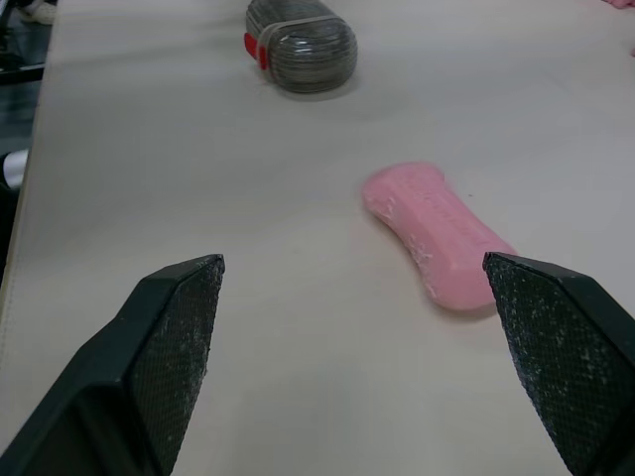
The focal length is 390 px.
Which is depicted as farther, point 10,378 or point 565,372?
point 10,378

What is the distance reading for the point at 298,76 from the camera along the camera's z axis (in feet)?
0.929

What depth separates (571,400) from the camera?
68 mm

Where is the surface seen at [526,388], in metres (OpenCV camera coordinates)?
(0.046, 0.034, 0.086)

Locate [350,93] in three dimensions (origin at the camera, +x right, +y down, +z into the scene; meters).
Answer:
(0.024, -0.115, 0.306)

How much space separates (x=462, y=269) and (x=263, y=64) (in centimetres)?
21.8

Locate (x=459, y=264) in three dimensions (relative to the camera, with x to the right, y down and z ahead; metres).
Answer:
(0.061, 0.011, 0.167)

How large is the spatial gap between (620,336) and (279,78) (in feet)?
0.913

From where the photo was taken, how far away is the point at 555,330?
73 mm

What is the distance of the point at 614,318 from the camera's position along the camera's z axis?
6.4cm

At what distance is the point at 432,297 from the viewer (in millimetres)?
176

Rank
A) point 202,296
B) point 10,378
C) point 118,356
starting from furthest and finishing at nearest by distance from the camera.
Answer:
1. point 10,378
2. point 202,296
3. point 118,356

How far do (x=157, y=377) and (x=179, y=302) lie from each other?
1.4 cm

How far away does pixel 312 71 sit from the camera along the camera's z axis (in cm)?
28.0

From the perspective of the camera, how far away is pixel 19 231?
0.720ft

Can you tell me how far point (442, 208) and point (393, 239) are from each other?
0.032 m

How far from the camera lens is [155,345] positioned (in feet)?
0.204

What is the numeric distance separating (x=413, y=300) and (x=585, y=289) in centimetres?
11.6

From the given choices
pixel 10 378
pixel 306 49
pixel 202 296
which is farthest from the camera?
pixel 306 49

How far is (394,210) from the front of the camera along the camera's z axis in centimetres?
19.7

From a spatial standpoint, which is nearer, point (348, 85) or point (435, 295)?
point (435, 295)

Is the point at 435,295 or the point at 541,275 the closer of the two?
the point at 541,275

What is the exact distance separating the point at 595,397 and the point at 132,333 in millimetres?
76
